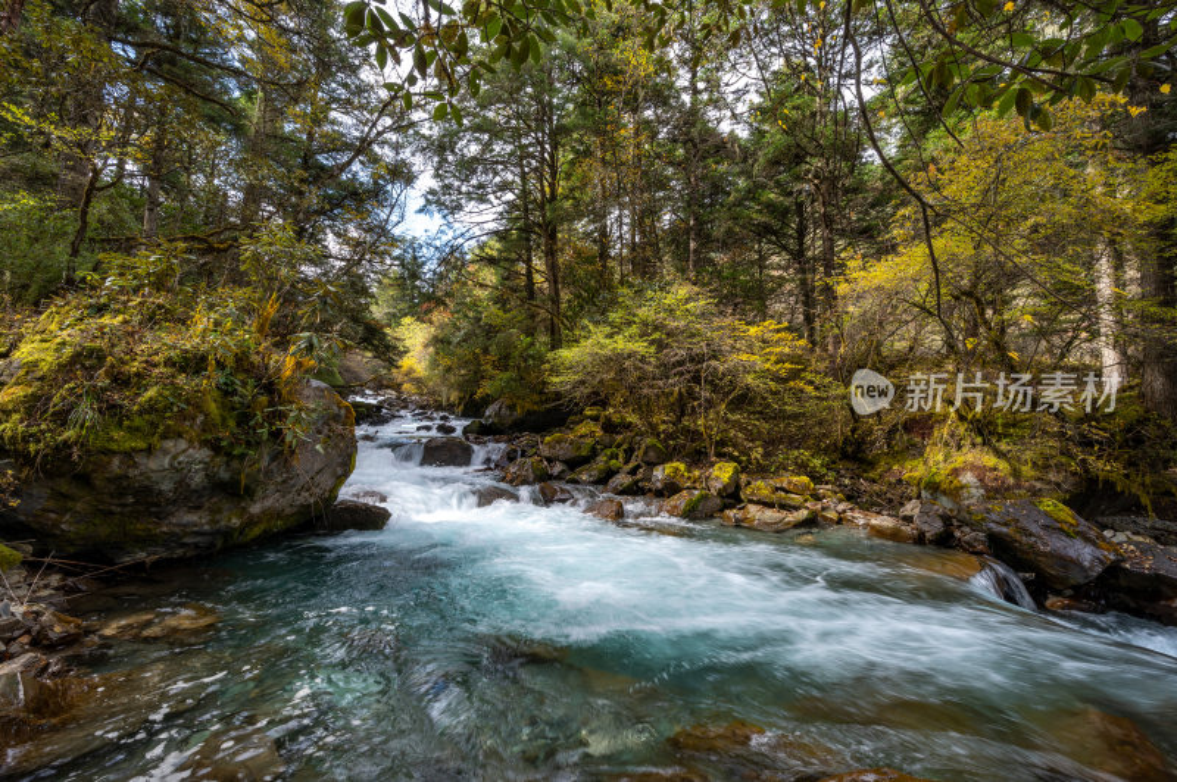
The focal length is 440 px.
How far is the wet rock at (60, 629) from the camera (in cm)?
298.0
